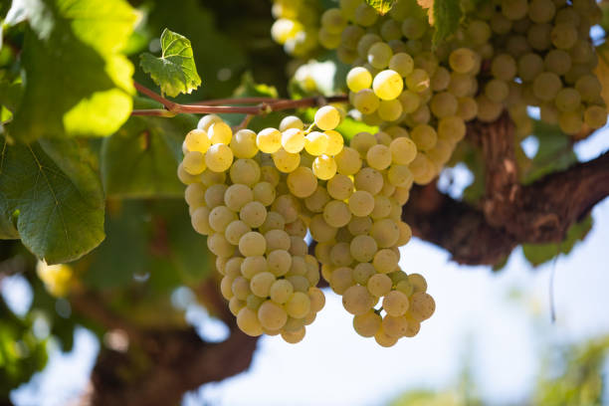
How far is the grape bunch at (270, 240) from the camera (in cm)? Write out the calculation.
Edge pixels: (289, 116), (289, 343)
True size ≈ 14.3 cm
Apparent size = 343 - 116 = 227 px
Focal length ≈ 1950 px
Distance = focal length · true size / apparent size = 1950 · 14.3 / 227 = 122.8 cm
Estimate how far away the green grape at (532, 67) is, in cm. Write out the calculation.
Edge pixels: (530, 52), (530, 81)
True size ≈ 2.0 cm
Apparent size = 81 - 52 = 29 px
Distance = focal length · true size / apparent size = 1950 · 2.0 / 29 = 134.5 cm
